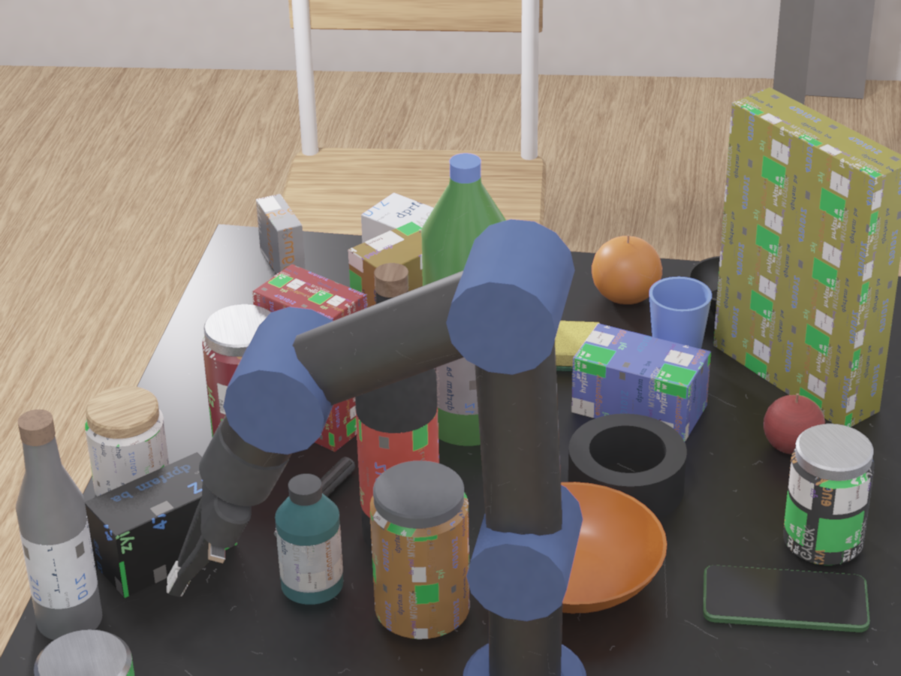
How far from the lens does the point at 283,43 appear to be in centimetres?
460.0

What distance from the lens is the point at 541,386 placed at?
1.479 meters

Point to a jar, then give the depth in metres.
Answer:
(829,494), 1.791 metres

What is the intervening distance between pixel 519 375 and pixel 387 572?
1.119ft

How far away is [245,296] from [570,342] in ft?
1.283

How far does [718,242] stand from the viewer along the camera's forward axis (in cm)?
398.0

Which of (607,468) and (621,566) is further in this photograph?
(607,468)

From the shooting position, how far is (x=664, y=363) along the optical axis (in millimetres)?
1998

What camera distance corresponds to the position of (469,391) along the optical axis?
1.966 m

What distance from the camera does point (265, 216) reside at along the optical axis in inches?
88.95

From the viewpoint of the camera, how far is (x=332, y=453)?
199.9 cm

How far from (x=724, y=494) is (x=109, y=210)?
96.00 inches

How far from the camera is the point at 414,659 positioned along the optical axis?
5.746 feet

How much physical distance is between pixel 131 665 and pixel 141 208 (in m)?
2.510

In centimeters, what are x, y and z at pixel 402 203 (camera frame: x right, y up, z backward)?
(-5.4, 15.3, -220.9)

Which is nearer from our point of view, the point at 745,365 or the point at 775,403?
the point at 775,403

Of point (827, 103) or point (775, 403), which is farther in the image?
point (827, 103)

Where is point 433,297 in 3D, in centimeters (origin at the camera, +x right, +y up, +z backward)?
(-1.3, 3.1, -146.4)
